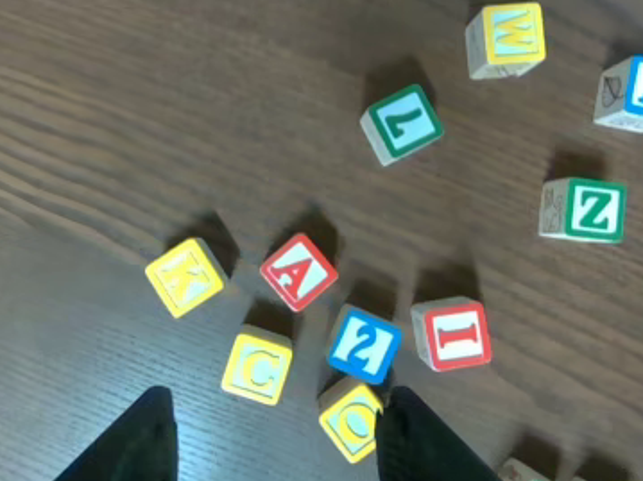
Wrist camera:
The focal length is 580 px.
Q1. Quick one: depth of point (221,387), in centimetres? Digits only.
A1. 32.1

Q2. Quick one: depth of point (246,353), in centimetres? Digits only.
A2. 29.2

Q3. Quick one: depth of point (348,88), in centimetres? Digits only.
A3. 32.5

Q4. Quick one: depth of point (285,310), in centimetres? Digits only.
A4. 32.3

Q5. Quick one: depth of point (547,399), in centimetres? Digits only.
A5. 33.4

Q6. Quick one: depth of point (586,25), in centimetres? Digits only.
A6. 33.4

